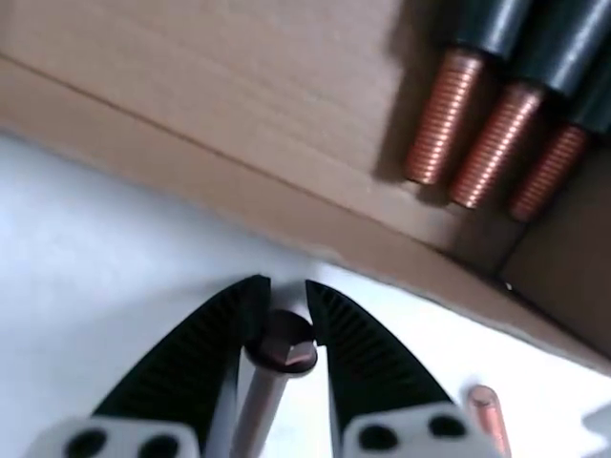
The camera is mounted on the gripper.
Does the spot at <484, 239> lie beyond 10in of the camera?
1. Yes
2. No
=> 2.
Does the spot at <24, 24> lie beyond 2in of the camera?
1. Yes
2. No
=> 1.
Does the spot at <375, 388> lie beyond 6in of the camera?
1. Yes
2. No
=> 2.
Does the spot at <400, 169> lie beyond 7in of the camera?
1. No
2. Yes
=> 1.
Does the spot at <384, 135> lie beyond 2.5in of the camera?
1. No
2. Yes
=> 2.
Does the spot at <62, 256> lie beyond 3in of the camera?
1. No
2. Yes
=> 2.
